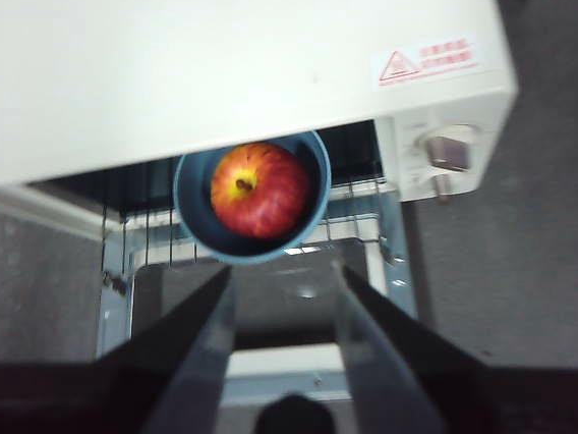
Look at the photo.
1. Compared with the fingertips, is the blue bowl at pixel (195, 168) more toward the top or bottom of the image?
Top
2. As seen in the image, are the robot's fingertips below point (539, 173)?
Yes
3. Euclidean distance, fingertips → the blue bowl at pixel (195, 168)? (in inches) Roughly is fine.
9 inches
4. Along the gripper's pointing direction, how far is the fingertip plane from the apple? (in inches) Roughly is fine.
7 inches
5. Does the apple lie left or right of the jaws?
Left
